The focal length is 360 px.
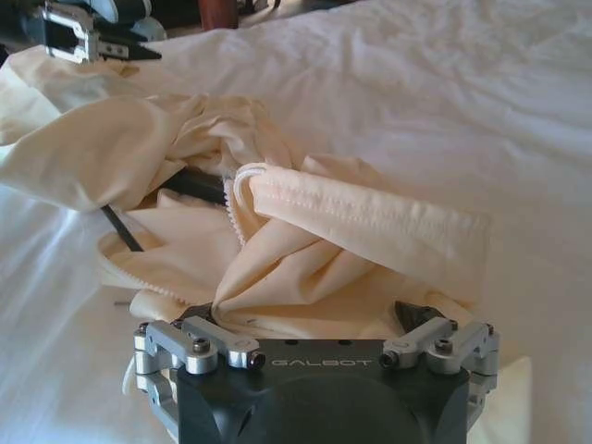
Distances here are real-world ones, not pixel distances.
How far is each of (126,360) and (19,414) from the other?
0.211 ft

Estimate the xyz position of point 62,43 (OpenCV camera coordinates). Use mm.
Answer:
(-227, -180, 355)

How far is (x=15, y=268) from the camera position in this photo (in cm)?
30.3

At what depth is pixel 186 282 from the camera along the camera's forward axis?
0.266 metres

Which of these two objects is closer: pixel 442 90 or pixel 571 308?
pixel 571 308

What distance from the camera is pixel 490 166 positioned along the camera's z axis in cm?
39.9

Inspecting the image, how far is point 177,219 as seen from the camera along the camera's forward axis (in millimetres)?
307

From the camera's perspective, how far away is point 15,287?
0.953 ft

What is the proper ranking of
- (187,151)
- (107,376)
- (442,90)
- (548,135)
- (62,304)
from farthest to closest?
(442,90), (548,135), (187,151), (62,304), (107,376)

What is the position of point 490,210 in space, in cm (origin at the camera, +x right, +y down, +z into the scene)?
(19.2, -1.4, 34.7)

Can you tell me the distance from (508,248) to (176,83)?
0.491 meters

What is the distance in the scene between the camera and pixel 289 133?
17.61 inches

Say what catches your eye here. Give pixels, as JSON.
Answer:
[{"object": "hanger", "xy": [199, 183]}]

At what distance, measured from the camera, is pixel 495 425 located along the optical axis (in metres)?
0.214

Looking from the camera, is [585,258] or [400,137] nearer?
[585,258]

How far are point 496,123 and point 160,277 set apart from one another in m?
0.458

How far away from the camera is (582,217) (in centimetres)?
33.3

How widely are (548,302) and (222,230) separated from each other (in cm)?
25.6
